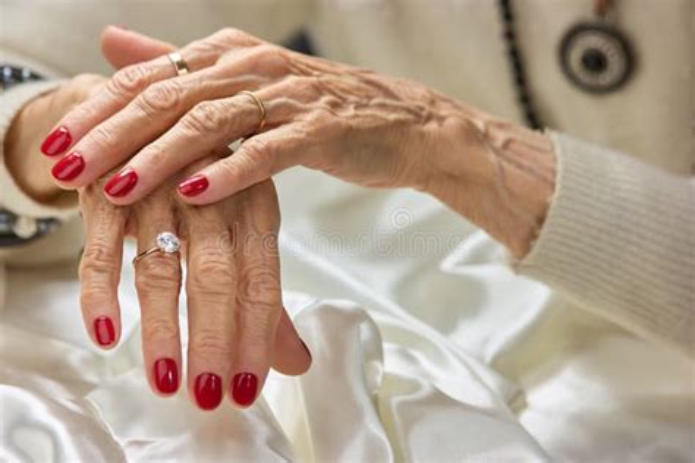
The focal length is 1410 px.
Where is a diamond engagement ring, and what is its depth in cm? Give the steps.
Position in the image: (162, 246)
Endpoints: (134, 260), (178, 238)
Size in pixels = √((178 − 134)² + (260 − 238)²) = 49 px
Real size ≈ 2.0 cm
Depth = focal length × real size ÷ size in pixels = 1410 × 2.0 ÷ 49 = 57.6 cm
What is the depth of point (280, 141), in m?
0.609
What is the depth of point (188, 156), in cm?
59.5
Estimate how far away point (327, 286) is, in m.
0.722
